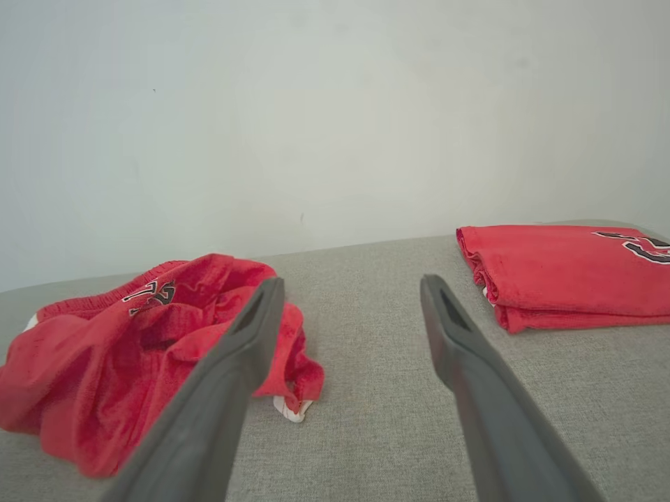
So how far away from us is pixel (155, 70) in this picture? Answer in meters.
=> 0.57 meters.
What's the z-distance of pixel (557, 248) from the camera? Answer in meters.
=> 0.32 meters.
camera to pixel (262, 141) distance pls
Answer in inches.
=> 24 inches.
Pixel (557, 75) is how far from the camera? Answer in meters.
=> 0.51 meters.
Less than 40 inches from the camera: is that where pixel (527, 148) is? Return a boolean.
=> True
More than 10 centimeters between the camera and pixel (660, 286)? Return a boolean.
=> True
